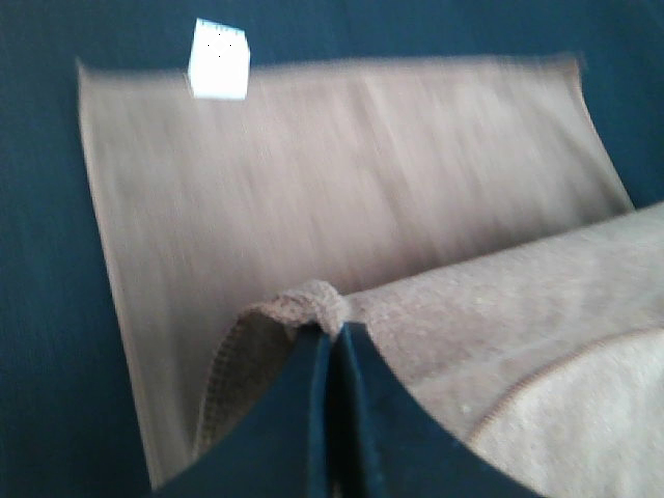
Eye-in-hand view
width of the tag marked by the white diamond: 32mm.
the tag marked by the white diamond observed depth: 283mm.
